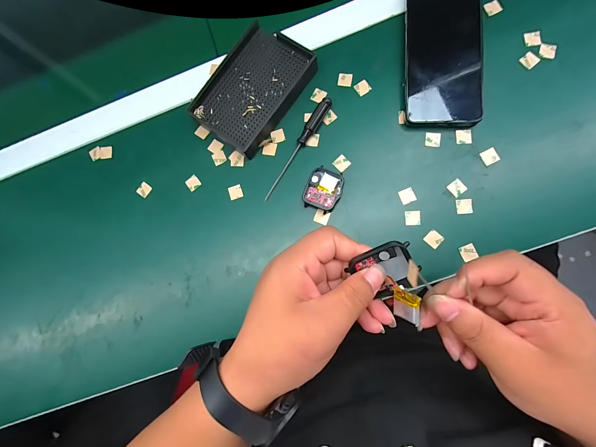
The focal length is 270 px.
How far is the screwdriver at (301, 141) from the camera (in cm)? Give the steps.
Edge pixels: (328, 97), (266, 202)
True size across the line of sight ≈ 13.8 cm
Size in pixels = √((328 − 266)² + (202 − 97)²) = 122 px
Distance from the camera = focal length × true size / size in pixels = 270 × 13.8 / 122 = 30.5 cm
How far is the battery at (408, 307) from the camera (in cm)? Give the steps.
Edge pixels: (394, 288), (417, 327)
True size across the line of sight ≈ 3.2 cm
Size in pixels = √((417 − 394)² + (327 − 288)²) = 45 px
Distance from the camera = focal length × true size / size in pixels = 270 × 3.2 / 45 = 19.2 cm
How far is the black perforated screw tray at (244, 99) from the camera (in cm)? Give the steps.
Edge pixels: (290, 39), (217, 138)
True size across the line of sight ≈ 14.6 cm
Size in pixels = √((290 − 217)² + (138 − 39)²) = 123 px
Distance from the camera = focal length × true size / size in pixels = 270 × 14.6 / 123 = 32.0 cm
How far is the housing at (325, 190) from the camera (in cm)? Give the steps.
Edge pixels: (331, 171), (316, 208)
True size across the line of sight ≈ 4.4 cm
Size in pixels = √((331 − 316)² + (208 − 171)²) = 40 px
Distance from the camera = focal length × true size / size in pixels = 270 × 4.4 / 40 = 29.7 cm
